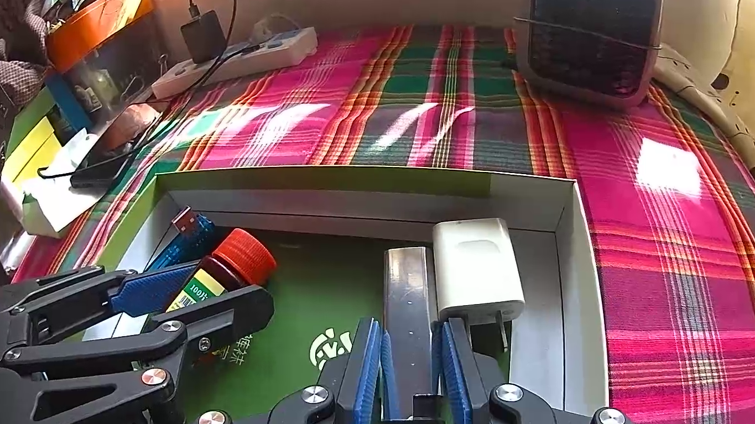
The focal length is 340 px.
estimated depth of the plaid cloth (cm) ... 16.7
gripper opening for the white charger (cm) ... 3.2
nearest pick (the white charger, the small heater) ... white charger
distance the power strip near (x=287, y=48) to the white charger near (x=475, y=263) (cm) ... 33.6
